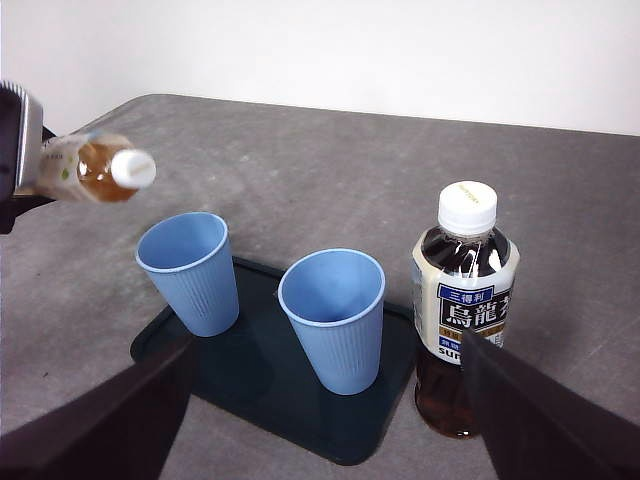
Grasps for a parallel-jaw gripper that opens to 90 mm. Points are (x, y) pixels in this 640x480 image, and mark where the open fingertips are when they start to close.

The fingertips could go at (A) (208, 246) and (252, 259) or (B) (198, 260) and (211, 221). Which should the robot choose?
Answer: B

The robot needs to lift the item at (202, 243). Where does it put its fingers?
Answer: [[142, 280], [230, 237]]

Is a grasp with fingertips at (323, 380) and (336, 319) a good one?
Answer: Yes

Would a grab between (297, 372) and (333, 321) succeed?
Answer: Yes

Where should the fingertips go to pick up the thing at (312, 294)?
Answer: [[280, 319], [390, 297]]

